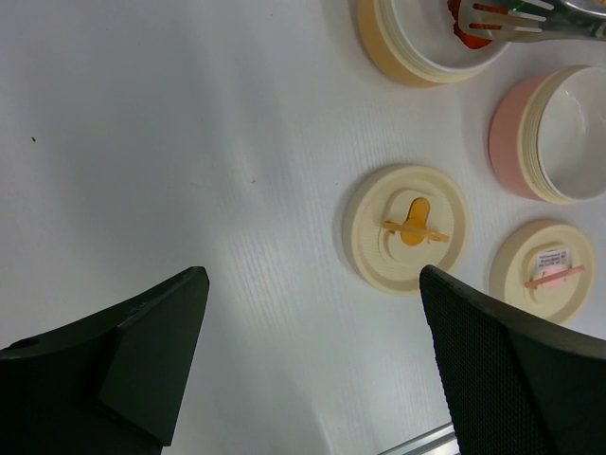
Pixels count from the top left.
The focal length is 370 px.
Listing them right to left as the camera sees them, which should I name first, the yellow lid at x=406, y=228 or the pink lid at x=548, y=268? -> The pink lid.
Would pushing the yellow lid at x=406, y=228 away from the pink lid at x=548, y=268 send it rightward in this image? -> No.
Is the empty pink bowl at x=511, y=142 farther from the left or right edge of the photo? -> Left.
